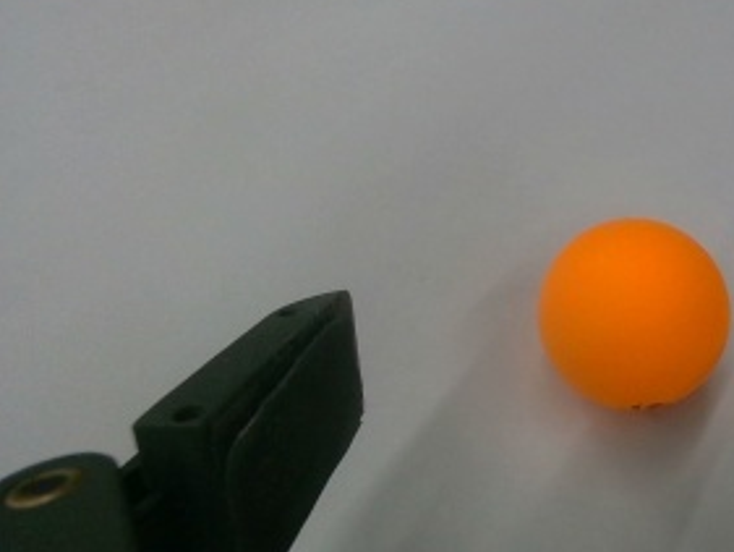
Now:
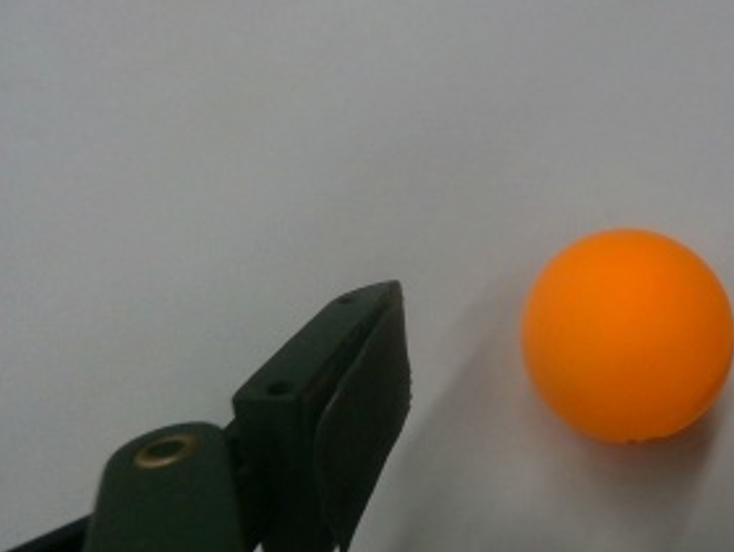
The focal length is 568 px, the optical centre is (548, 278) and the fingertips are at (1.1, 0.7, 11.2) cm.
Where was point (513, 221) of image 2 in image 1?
[524, 219]
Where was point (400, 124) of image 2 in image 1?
[414, 130]
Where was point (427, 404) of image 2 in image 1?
[446, 385]
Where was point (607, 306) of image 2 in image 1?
[616, 287]
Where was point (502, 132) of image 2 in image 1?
[512, 136]
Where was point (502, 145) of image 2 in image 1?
[512, 148]
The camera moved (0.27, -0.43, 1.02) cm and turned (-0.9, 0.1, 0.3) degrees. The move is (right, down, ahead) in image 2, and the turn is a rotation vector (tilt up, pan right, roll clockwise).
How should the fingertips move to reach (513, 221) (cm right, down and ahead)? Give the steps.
Match in image 1: (524, 219)
Lens distortion: small, but there's too little parallax to triangulate reliably
Depth ≈ 14.8 cm
Right of the camera = (x - centre x) · depth / focal length = (513 - 548) · 14.8 / 568 = -0.9 cm
Down from the camera = (y - centre y) · depth / focal length = (221 - 278) · 14.8 / 568 = -1.5 cm
From the fingertips = (right, down, depth) - fingertips = (-0.9, -1.5, 14.8) - (1.1, 0.7, 11.2) = (-2.0, -2.2, 3.6) cm
Between the fingers? no
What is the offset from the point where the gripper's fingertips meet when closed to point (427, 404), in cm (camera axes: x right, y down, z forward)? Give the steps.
Match in image 1: (446, 385)
Lens distortion: small
With the camera's turn undone = (446, 385) rotated by (0.9, -0.1, -0.3) degrees = (446, 376)
Disparity in y = 376 - 404 = -28 px
Pixels from centre = 376 - 278 = 98 px
Depth = (focal length · move down - pixels from centre · move ahead) / disparity = (568 · (-0.43) - 98 · 1.02) / (-28) = (-244.24 - 99.96) / (-28) = -344.2 / (-28) = 12.3 cm
Right of the camera = (x - centre x) · depth / focal length = (427 - 548) · 12.3 / 568 = -2.6 cm
Down from the camera = (y - centre y) · depth / focal length = (404 - 278) · 12.3 / 568 = 2.7 cm
From the fingertips = (right, down, depth) - fingertips = (-2.6, 2.7, 12.3) - (1.1, 0.7, 11.2) = (-3.7, 2.0, 1.1) cm
Between the fingers? no
